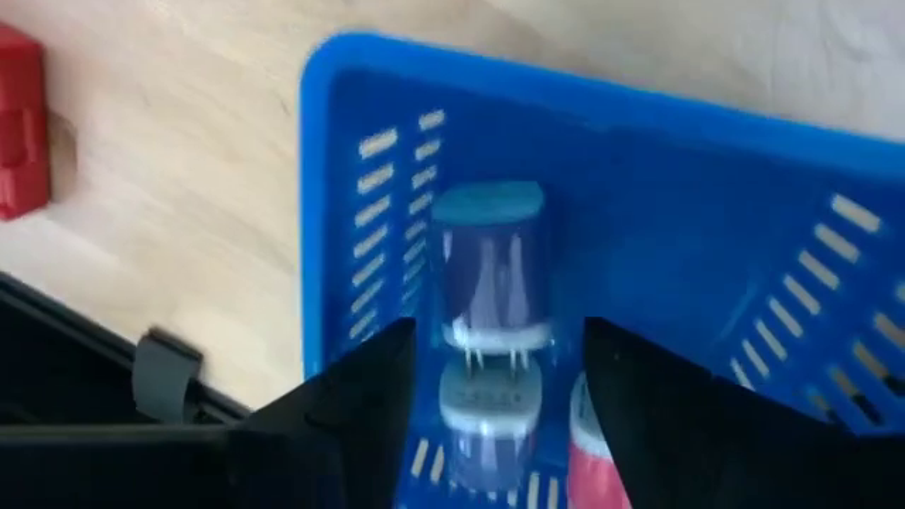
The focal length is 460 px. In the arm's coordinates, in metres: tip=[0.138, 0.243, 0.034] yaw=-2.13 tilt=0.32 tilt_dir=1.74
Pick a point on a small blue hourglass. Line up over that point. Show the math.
Small blue hourglass: pixel (488, 289)
Where the gripper would land: (498, 333)
Gap right in the picture ≈ -0.004 m
Gap up in the picture ≈ 0.012 m
Picture right, in the arm's axes = (cos(yaw), sin(yaw)) = (cos(-2.13), sin(-2.13)) = (-0.531, -0.848)
Picture up, in the arm's axes = (-sin(yaw), cos(yaw)) = (0.848, -0.531)
Move = gap right * picture right + gap up * picture up = -0.004 * (-0.531, -0.848) + 0.012 * (0.848, -0.531) = (0.012, -0.003) m
Target = tip + move = (0.138, 0.243) + (0.012, -0.003) = (0.150, 0.240) m
Length of the move = sqrt(0.012^2 + (-0.003)^2) = 0.012 m
Lined up already (within 0.02 m)? 0.012 < 0.02, so yes
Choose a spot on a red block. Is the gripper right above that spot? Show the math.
Red block: pixel (21, 129)
Where the gripper would land: (498, 333)
Gap right in the picture ≈ -0.164 m
Gap up in the picture ≈ 0.028 m
Picture right, in the arm's axes = (cos(yaw), sin(yaw)) = (cos(-2.13), sin(-2.13)) = (-0.531, -0.848)
Picture up, in the arm's axes = (-sin(yaw), cos(yaw)) = (0.848, -0.531)
Move = gap right * picture right + gap up * picture up = -0.164 * (-0.531, -0.848) + 0.028 * (0.848, -0.531) = (0.111, 0.124) m
Target = tip + move = (0.138, 0.243) + (0.111, 0.124) = (0.249, 0.367) m
Length of the move = sqrt(0.111^2 + 0.124^2) = 0.166 m
Lined up (within 0.02 m)? 0.166 >= 0.02, so no
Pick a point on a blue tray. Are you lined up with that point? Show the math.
Blue tray: pixel (679, 185)
Where the gripper would land: (498, 333)
Gap right in the picture ≈ 0.039 m
Gap up in the picture ≈ 0.027 m
Picture right, in the arm's axes = (cos(yaw), sin(yaw)) = (cos(-2.13), sin(-2.13)) = (-0.531, -0.848)
Picture up, in the arm's axes = (-sin(yaw), cos(yaw)) = (0.848, -0.531)
Move = gap right * picture right + gap up * picture up = 0.039 * (-0.531, -0.848) + 0.027 * (0.848, -0.531) = (0.002, -0.047) m
Target = tip + move = (0.138, 0.243) + (0.002, -0.047) = (0.140, 0.196) m
Length of the move = sqrt(0.002^2 + (-0.047)^2) = 0.047 m
Lined up (within 0.02 m)? 0.047 >= 0.02, so no
